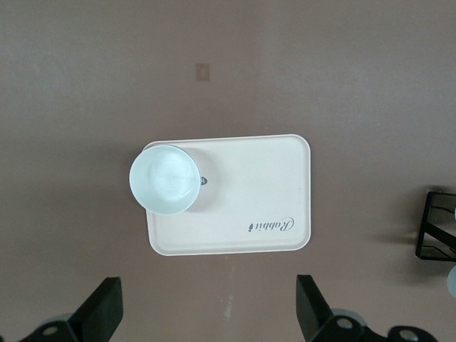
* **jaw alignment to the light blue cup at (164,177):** 0.108m to the left / 0.015m up
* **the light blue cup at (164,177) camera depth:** 0.538m
